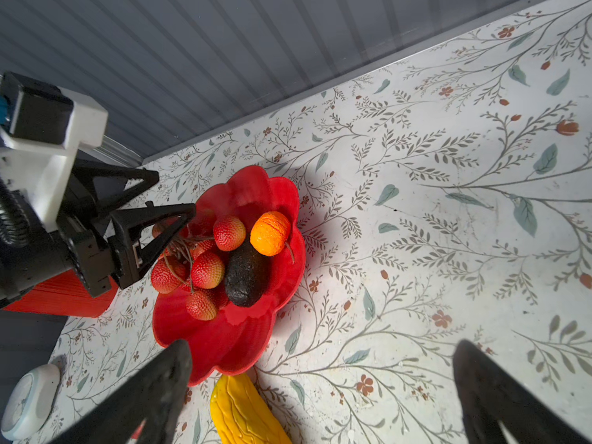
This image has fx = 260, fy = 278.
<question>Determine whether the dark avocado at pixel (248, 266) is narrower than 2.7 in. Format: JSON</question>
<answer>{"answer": true}</answer>
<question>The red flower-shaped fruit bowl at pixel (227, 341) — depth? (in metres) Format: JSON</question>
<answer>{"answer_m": 0.319}</answer>
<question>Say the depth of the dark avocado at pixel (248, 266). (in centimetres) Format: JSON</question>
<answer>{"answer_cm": 31.3}</answer>
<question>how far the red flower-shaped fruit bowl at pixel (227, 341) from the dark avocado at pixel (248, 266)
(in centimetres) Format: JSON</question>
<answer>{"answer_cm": 9.1}</answer>
